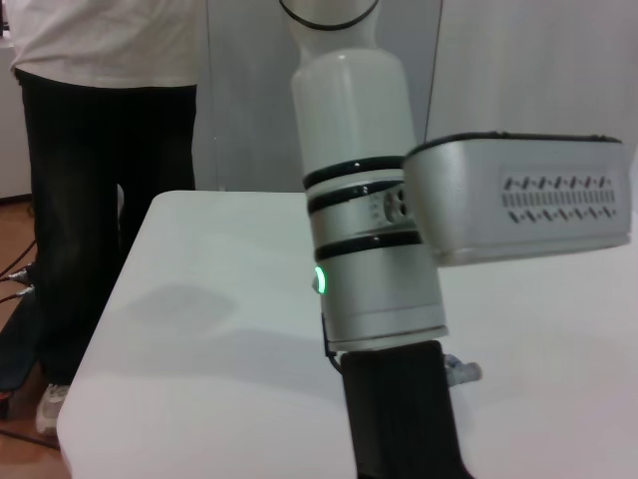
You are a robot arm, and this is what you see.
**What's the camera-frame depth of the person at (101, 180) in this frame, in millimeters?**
1364 mm

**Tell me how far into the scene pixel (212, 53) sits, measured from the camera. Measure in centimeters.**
152.1 cm

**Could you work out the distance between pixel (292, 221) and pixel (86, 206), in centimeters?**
86.4 cm

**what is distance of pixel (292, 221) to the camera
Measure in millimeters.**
669 mm

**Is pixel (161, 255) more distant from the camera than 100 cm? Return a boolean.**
false

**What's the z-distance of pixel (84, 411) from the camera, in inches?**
16.3 in

